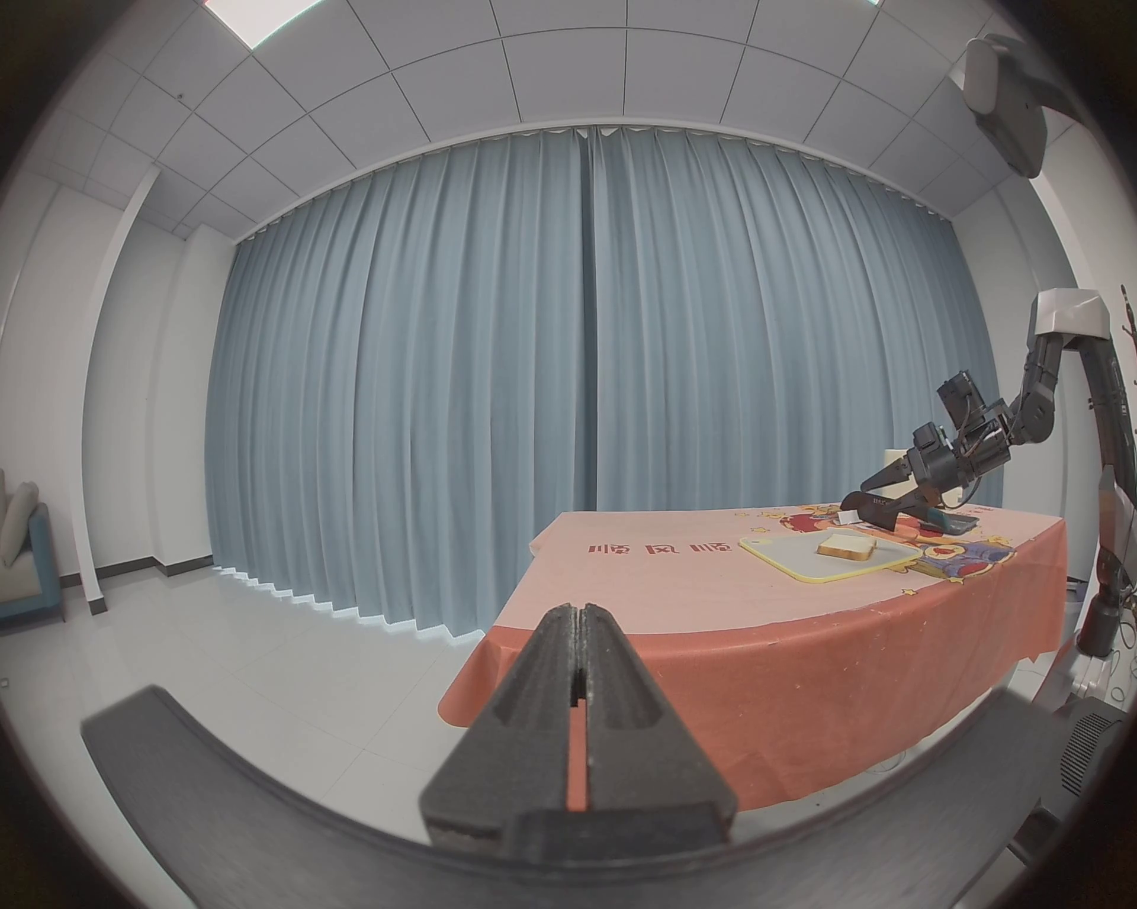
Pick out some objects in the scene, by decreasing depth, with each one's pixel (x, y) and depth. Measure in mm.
blue curtain: [398, 404], 1370 mm
yellow-edged cutting board: [796, 555], 376 mm

